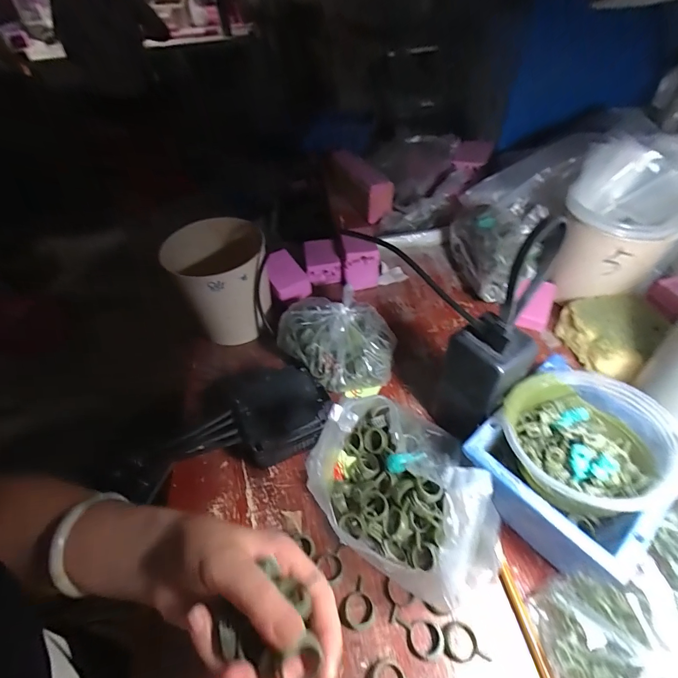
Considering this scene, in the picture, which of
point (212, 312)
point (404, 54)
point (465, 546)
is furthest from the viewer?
point (404, 54)

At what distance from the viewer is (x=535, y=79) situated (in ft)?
2.064

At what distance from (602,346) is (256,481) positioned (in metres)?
0.391

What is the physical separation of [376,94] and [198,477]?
2.927ft

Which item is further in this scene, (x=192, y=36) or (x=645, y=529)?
(x=192, y=36)

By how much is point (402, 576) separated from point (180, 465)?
23.9cm

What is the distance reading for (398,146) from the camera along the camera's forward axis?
0.705 meters

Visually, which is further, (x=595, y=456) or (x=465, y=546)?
(x=595, y=456)

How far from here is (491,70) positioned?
0.723 m

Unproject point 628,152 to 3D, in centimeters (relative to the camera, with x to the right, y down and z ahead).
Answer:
(32.9, -21.2, 42.0)

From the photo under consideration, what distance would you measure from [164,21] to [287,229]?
1653 mm

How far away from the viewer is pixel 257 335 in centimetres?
48.6

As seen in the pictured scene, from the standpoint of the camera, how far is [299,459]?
377mm

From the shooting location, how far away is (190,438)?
358 millimetres

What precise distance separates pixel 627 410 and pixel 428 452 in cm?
16.1

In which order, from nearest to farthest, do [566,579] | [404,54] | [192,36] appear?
1. [566,579]
2. [404,54]
3. [192,36]

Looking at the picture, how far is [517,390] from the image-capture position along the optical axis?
0.310 metres

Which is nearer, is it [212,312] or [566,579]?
[566,579]

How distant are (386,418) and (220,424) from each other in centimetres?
16.1

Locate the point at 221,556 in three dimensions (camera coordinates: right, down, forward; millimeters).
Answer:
(-69, 129, 220)

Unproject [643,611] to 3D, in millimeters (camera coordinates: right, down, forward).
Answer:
(199, 178, 243)

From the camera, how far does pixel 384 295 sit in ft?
1.744

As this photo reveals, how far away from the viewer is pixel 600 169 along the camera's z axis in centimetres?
43.7
